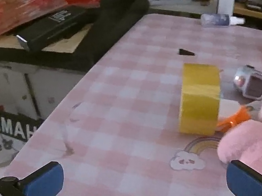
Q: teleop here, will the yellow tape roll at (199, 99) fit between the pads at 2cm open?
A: no
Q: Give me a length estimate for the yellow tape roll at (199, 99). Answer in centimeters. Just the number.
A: 8
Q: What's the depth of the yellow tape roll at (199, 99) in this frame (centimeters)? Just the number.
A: 27
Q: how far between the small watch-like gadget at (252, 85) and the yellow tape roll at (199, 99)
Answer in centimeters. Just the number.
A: 13
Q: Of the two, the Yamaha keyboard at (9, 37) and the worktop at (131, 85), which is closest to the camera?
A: worktop
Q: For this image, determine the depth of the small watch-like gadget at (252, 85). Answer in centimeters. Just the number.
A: 35
